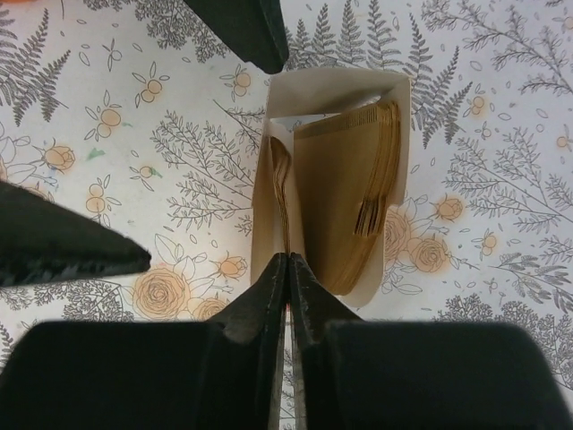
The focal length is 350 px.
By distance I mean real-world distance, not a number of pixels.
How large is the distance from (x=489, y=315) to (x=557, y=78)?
0.195 meters

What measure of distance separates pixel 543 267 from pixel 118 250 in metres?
0.326

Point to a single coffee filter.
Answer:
[282, 192]

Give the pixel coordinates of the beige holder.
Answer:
(339, 90)

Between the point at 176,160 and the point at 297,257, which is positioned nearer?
the point at 297,257

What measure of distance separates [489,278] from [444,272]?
4.0cm

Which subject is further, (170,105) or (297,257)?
(170,105)

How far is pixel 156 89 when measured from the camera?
24.0cm

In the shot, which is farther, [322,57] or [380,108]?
[322,57]

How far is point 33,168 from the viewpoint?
0.237 metres

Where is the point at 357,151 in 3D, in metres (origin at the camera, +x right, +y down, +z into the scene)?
(0.030, -0.030, 0.157)

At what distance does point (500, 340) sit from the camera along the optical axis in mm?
32

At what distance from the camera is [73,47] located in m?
0.232

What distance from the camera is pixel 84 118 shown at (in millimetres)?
237

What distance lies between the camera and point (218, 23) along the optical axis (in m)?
0.086

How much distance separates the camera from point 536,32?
0.265 m

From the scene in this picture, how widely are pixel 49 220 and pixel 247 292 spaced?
51 millimetres

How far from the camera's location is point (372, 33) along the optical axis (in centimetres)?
25.2

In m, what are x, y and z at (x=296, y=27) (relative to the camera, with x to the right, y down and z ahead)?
(0.005, -0.135, 0.246)
